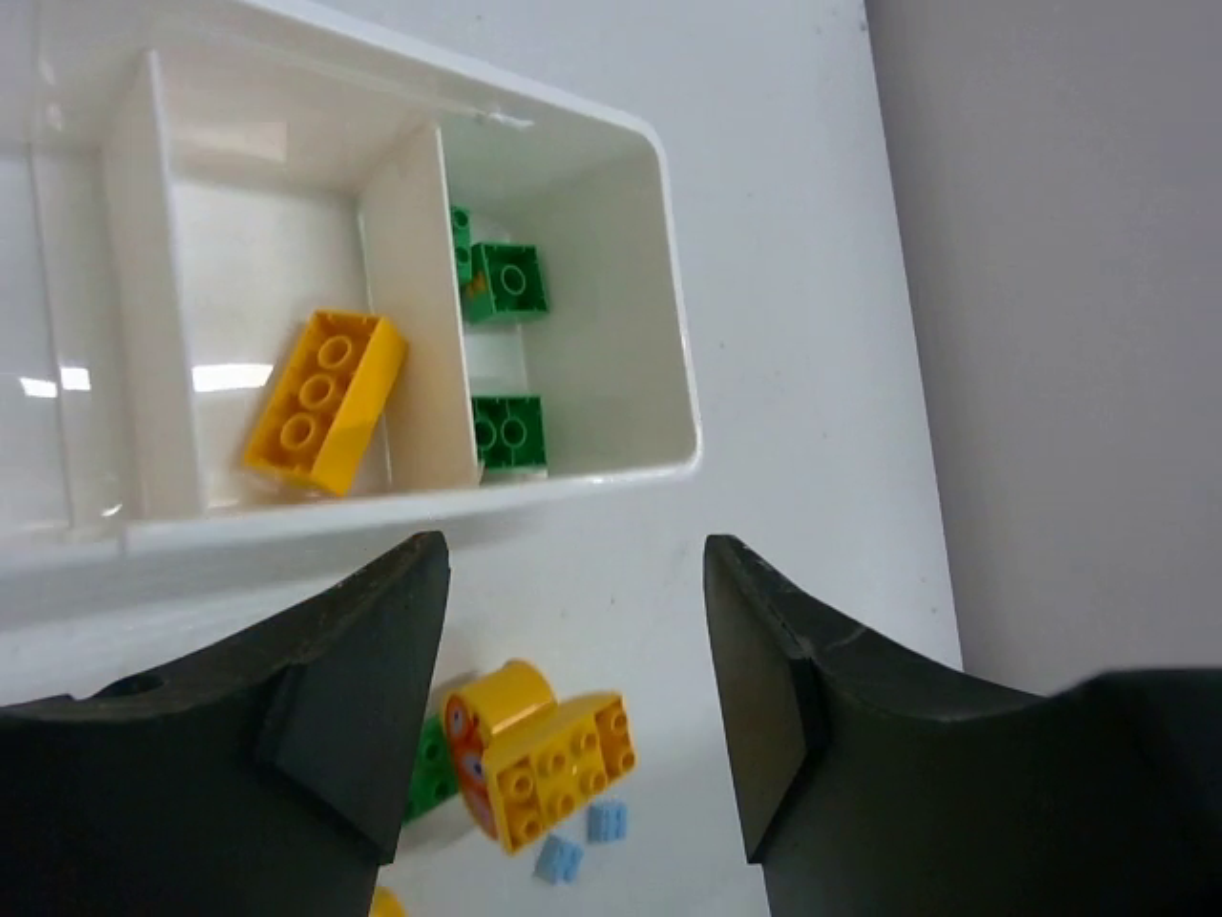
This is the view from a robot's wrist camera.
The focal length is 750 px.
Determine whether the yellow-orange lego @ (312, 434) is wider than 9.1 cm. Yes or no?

No.

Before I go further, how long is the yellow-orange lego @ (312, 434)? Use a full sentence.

In the real world, the longest dimension of the yellow-orange lego @ (312, 434) is about 6.5 cm.

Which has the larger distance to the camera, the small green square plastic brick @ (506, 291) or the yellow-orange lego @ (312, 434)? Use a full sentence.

Of the pair the small green square plastic brick @ (506, 291) and the yellow-orange lego @ (312, 434), the one farther out is the small green square plastic brick.

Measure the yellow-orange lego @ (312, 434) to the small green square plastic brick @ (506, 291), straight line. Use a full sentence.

Measured in 3D, the distance from the yellow-orange lego @ (312, 434) to the small green square plastic brick @ (506, 291) is 11.1 cm.

